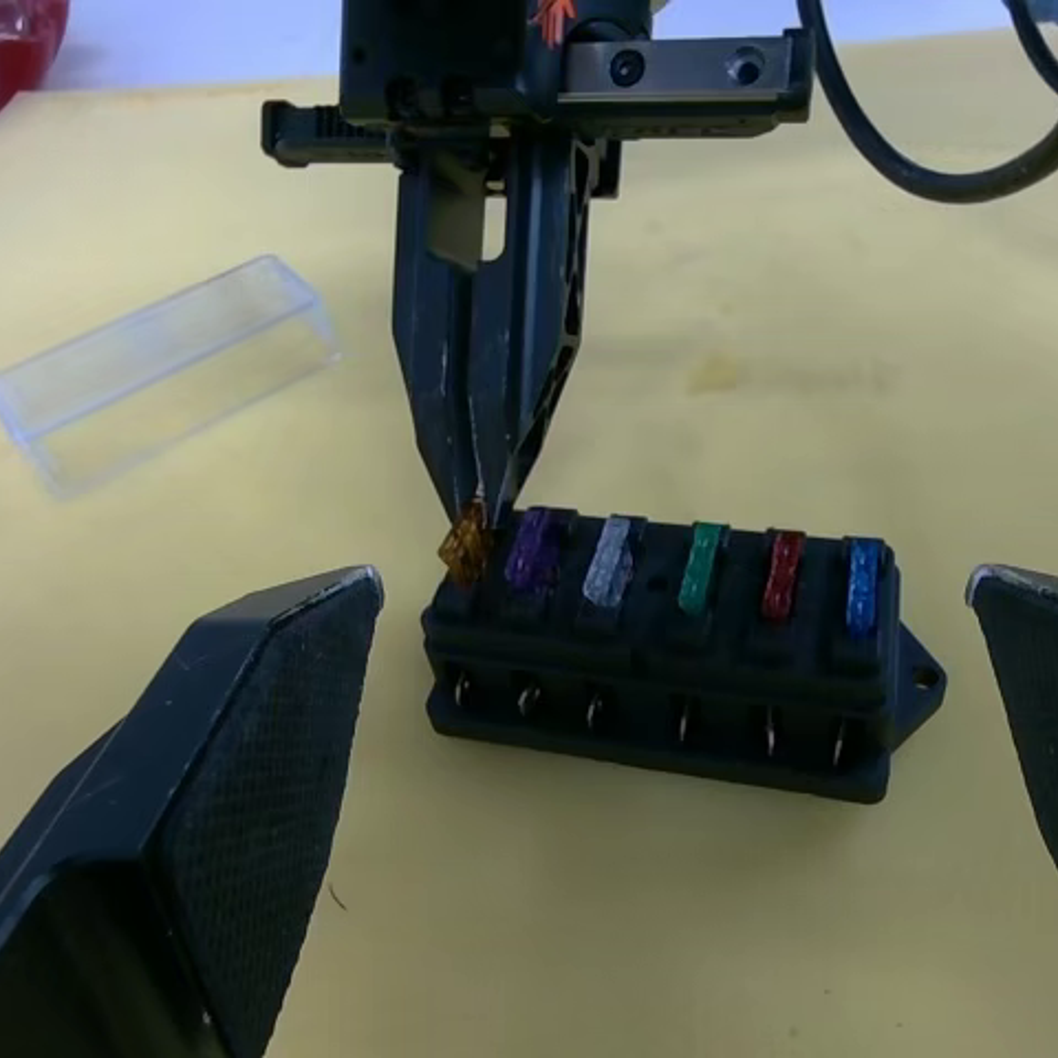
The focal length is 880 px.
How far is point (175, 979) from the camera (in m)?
0.06
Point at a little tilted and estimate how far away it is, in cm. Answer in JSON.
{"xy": [463, 543], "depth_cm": 17.1}
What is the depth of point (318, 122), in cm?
17.5
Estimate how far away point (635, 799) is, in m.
0.17
